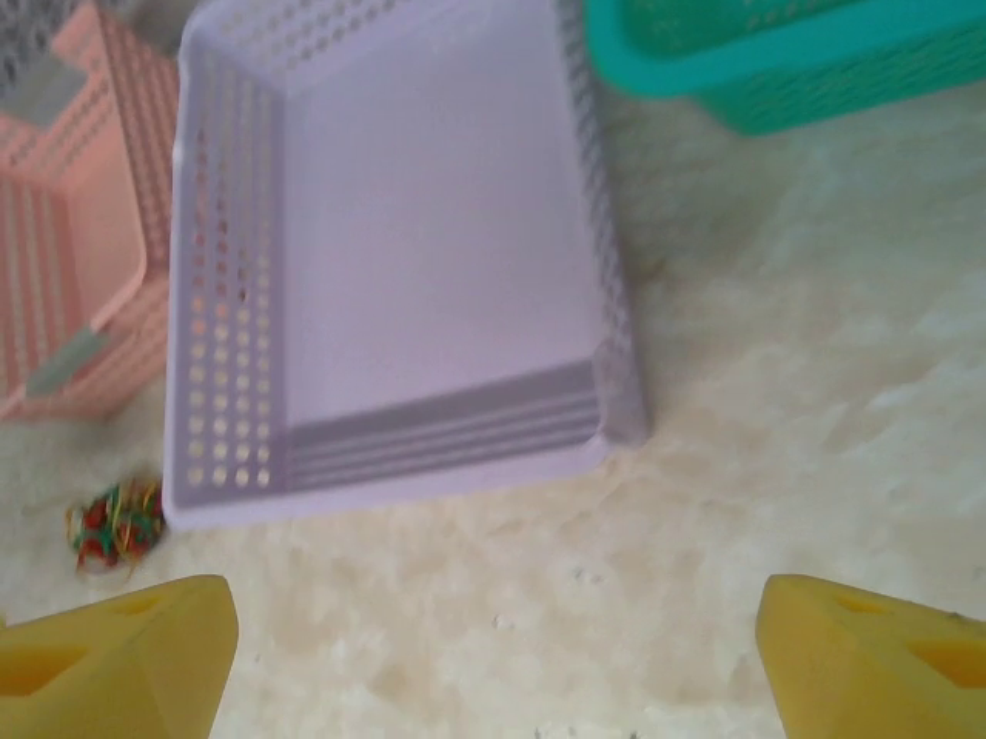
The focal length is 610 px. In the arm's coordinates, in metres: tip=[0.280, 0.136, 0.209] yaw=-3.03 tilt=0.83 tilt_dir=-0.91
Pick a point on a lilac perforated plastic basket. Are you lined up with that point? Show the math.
Lilac perforated plastic basket: pixel (402, 316)
Where the gripper would land if lowered vertically: (723, 548)
Error right in the image ≈ -0.174 m
Error up in the image ≈ 0.134 m
Image right, in the arm's axes = (cos(yaw), sin(yaw)) = (cos(-3.03), sin(-3.03)) = (-0.994, -0.111)
Image up, in the arm's axes = (-sin(yaw), cos(yaw)) = (0.111, -0.994)
Move = error right * image right + error up * image up = -0.174 * (-0.994, -0.111) + 0.134 * (0.111, -0.994) = (0.188, -0.114) m
Goal = tip + move = (0.280, 0.136) + (0.188, -0.114) = (0.468, 0.022) m
Length of the move = sqrt(0.188^2 + (-0.114)^2) = 0.220 m
Lined up (within 0.02 m)? 0.220 >= 0.02, so no
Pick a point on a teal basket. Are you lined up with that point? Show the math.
Teal basket: pixel (772, 65)
Where the gripper would land if lowered vertically: (723, 548)
Error right in the image ≈ 0.046 m
Error up in the image ≈ 0.148 m
Image right, in the arm's axes = (cos(yaw), sin(yaw)) = (cos(-3.03), sin(-3.03)) = (-0.994, -0.111)
Image up, in the arm's axes = (-sin(yaw), cos(yaw)) = (0.111, -0.994)
Move = error right * image right + error up * image up = 0.046 * (-0.994, -0.111) + 0.148 * (0.111, -0.994) = (-0.029, -0.152) m
Goal = tip + move = (0.280, 0.136) + (-0.029, -0.152) = (0.251, -0.016) m
Length of the move = sqrt((-0.029)^2 + (-0.152)^2) = 0.155 m
Lined up (within 0.02 m)? 0.155 >= 0.02, so no
